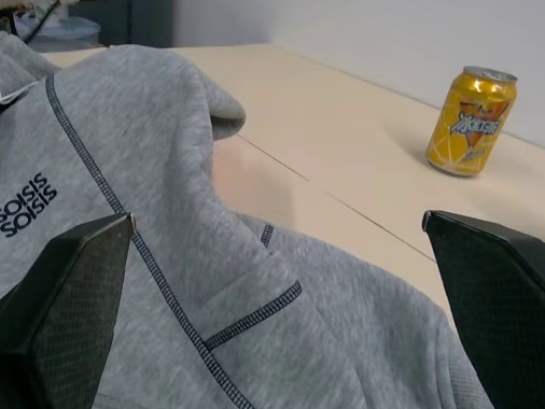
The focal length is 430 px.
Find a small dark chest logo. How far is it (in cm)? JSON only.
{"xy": [30, 201], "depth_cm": 25.4}
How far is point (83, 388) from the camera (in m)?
0.07
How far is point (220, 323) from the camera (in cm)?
18.9
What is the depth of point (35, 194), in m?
0.26
